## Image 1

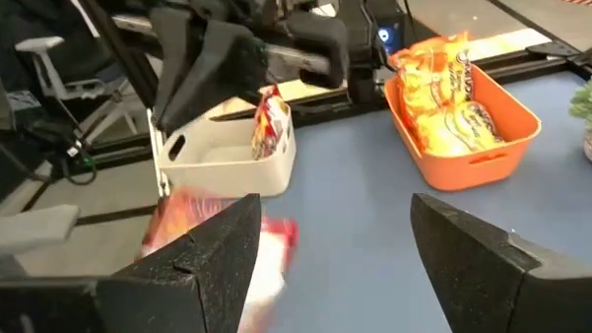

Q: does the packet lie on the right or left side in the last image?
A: right
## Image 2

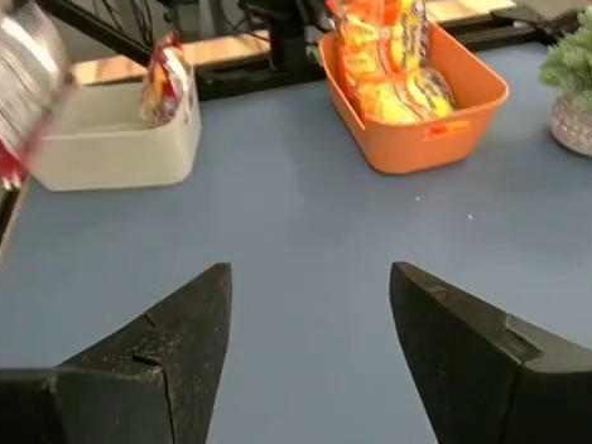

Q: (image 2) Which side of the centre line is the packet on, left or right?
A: left
